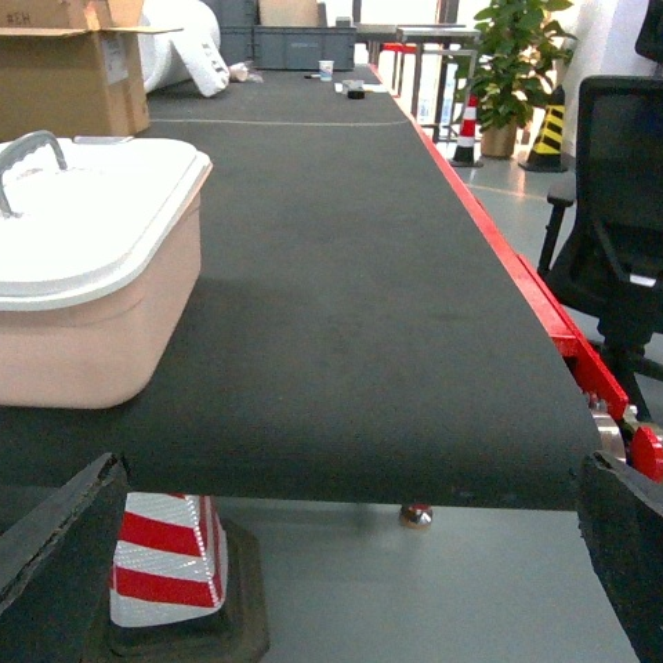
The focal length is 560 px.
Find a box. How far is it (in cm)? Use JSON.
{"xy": [54, 347], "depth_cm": 41.6}
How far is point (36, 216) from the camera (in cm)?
42.5
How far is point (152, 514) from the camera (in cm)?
93.7
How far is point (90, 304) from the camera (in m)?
0.40
